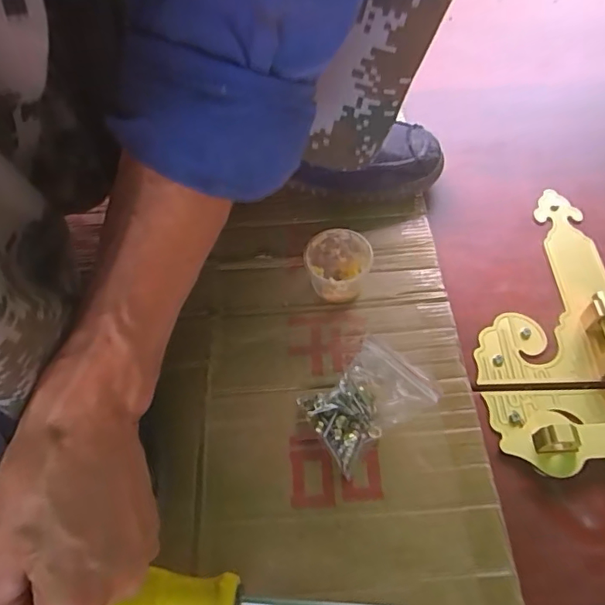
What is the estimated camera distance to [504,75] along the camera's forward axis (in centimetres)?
58.7

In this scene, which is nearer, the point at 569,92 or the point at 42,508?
the point at 42,508

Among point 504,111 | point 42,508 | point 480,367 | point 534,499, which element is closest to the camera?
point 42,508

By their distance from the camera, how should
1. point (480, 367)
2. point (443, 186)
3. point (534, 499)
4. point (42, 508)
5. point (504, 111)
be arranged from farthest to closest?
point (504, 111)
point (443, 186)
point (480, 367)
point (534, 499)
point (42, 508)

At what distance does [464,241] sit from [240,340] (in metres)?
0.223

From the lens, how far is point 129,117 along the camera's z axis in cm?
23.7

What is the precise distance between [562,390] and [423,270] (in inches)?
5.56

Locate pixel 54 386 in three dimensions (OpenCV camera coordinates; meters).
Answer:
(-0.110, 0.037, 0.225)

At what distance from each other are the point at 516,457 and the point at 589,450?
47mm

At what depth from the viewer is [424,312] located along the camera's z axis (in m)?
0.410

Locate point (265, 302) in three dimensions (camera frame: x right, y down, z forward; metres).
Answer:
(-0.031, 0.000, 0.424)

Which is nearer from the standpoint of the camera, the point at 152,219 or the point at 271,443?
the point at 152,219

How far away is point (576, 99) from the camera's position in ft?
1.840

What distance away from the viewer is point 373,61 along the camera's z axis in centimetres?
34.1

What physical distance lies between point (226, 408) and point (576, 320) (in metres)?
0.286

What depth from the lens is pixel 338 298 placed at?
0.422m

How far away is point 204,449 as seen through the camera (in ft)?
1.183

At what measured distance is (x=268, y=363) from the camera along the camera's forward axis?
394mm

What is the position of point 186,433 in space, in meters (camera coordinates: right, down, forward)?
(-0.084, 0.095, 0.367)

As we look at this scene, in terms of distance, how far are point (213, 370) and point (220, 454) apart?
66 millimetres

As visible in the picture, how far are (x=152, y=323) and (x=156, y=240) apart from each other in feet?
0.127

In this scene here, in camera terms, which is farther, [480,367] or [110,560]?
[480,367]

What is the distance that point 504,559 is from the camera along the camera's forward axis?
1.018 ft
